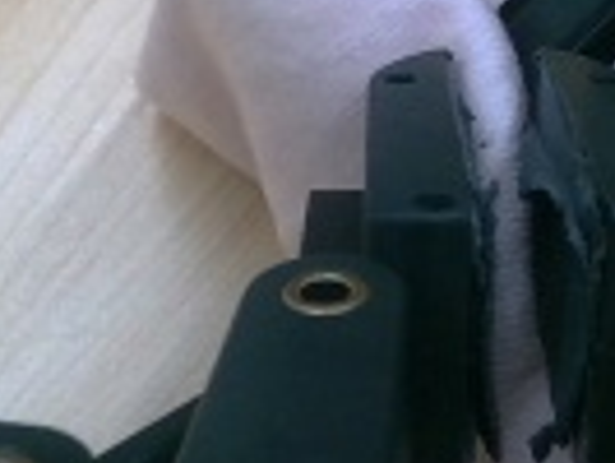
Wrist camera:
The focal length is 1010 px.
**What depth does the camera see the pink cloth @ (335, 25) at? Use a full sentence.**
The camera is separated from the pink cloth @ (335, 25) by 93 millimeters.

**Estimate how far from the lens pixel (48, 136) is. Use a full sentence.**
Seen from the camera, pixel (48, 136) lies at a depth of 162 millimeters.

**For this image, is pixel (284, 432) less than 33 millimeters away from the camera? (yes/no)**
no

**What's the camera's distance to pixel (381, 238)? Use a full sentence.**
Pixel (381, 238) has a depth from the camera of 74 millimeters.

